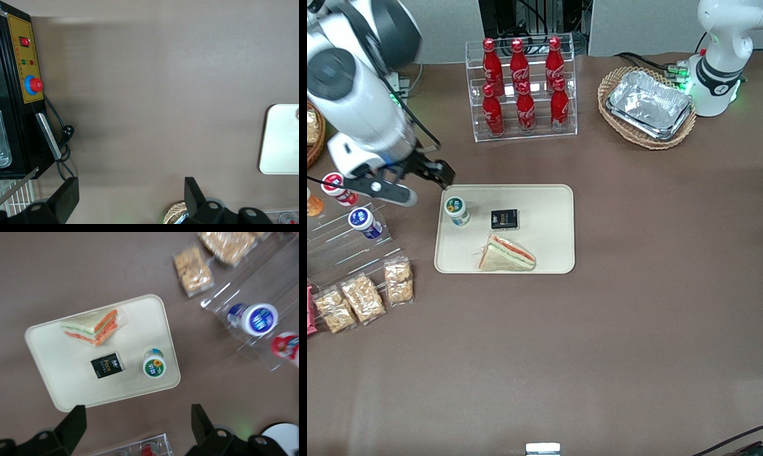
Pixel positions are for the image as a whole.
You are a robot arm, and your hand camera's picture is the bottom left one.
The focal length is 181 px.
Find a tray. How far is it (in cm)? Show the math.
Location: (46, 348)
Opposite edges: (39, 371), (171, 338)
Size in the image = √((171 − 39)² + (371 − 338)²) = 136 px
Real size ≈ 38.9 cm
Depth = focal length × real size ÷ size in the image = 181 × 38.9 ÷ 136 = 51.8 cm
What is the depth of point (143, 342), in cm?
49.2
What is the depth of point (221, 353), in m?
0.501
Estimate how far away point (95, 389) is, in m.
0.526
